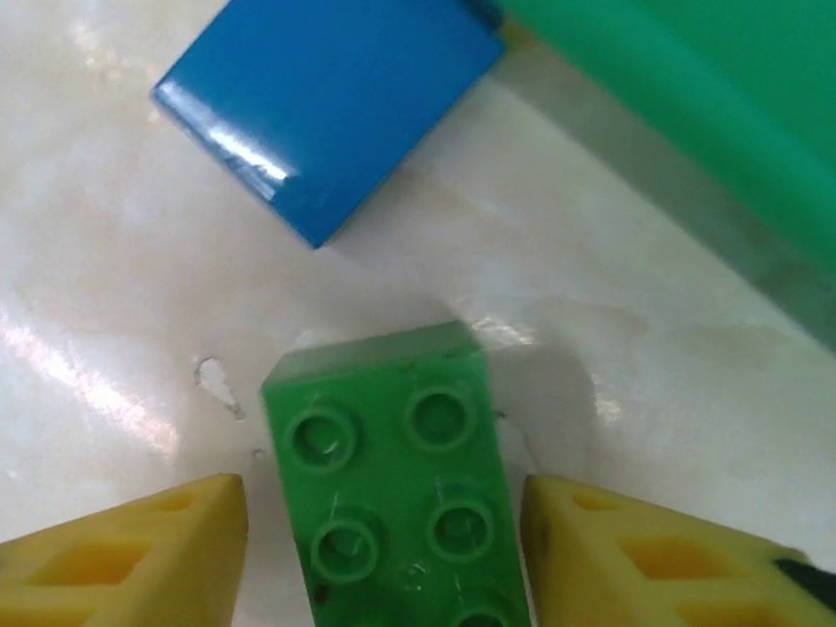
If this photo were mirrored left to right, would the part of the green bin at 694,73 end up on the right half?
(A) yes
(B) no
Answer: (B) no
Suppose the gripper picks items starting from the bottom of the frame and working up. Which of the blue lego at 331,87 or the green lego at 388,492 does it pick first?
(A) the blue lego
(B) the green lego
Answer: (B) the green lego
